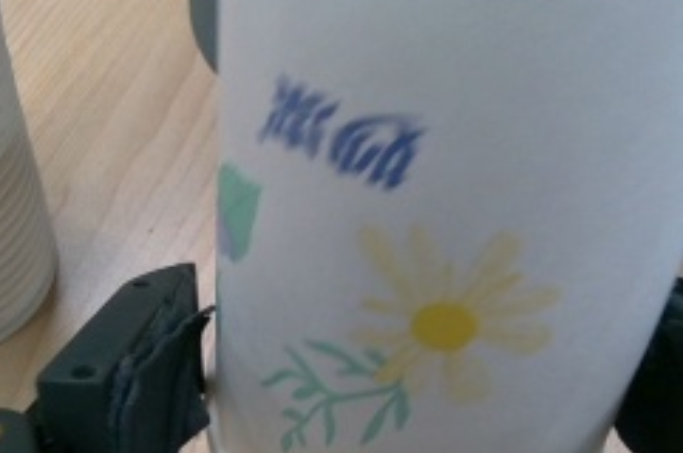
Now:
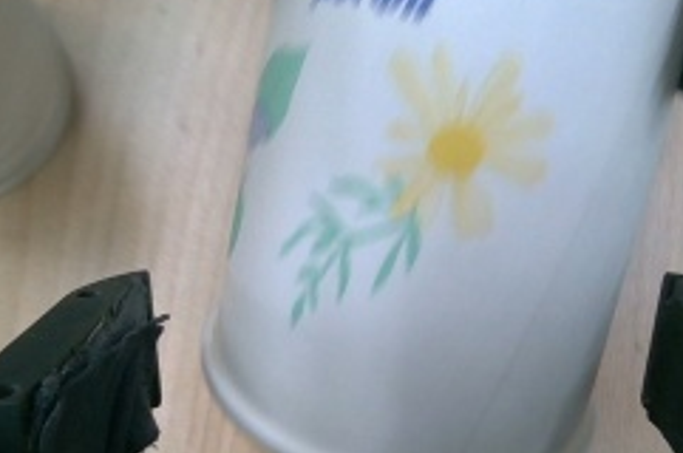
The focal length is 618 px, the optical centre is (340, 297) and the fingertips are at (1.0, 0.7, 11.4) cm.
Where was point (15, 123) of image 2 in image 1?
[0, 293]
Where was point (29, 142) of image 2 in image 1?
[5, 314]
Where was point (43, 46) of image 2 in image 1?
[42, 235]
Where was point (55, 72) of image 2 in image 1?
[47, 259]
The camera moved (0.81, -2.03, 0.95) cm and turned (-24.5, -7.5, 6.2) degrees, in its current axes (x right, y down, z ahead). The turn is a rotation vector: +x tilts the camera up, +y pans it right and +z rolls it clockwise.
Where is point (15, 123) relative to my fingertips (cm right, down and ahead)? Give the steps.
Same point in image 1: (0, 293)
Lens distortion: small
Corrected for the turn = (0, 293) rotated by (24.5, 7.5, -6.2) degrees = (63, 56)
Shift in y = 56 - 123 = -67 px
Pixels from centre = 56 - 297 = -241 px
Depth = (focal length * move down - pixels from centre * move ahead) / shift = (618 * (-2.03) - (-241) * 0.95) / (-67) = (-1254.54 - (-228.95)) / (-67) = -1025.59 / (-67) = 15.3 cm
Right of the camera = (x - centre x) * depth / focal length = (15 - 340) * 15.3 / 618 = -8.0 cm
Down from the camera = (y - centre y) * depth / focal length = (123 - 297) * 15.3 / 618 = -4.3 cm
From the fingertips = (right, down, depth) - fingertips = (-8.0, -4.3, 15.3) - (1.0, 0.7, 11.4) = (-9.0, -5.0, 3.9) cm
Between the fingers? no
